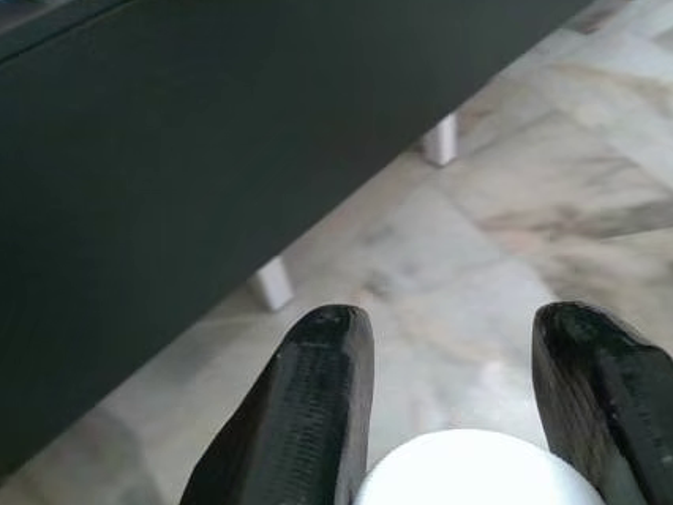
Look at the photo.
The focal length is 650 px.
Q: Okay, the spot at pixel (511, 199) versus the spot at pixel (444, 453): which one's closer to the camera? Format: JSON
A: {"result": "spot at pixel (444, 453)"}
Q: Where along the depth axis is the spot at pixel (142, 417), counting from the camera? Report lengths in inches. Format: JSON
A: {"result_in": 34.0}
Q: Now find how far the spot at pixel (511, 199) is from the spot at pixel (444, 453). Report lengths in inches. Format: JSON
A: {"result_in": 39.4}
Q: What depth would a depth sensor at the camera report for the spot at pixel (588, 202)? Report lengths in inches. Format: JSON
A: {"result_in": 39.4}
